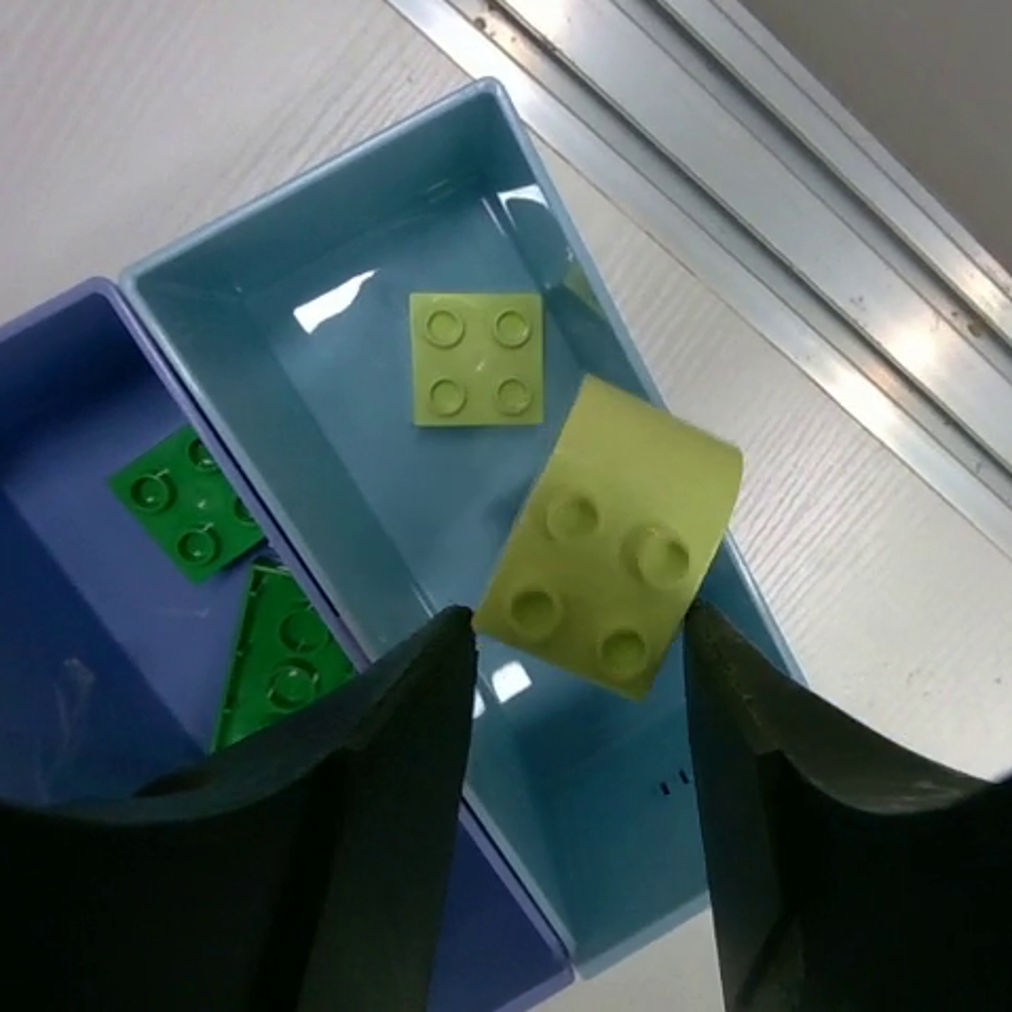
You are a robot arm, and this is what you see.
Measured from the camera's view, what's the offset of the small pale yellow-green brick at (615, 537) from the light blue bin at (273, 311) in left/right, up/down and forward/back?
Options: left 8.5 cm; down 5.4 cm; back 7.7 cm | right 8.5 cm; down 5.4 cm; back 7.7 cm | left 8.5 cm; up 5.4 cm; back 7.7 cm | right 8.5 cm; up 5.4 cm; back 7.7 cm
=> right 8.5 cm; down 5.4 cm; back 7.7 cm
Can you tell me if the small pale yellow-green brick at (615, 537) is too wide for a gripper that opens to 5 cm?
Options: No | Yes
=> No
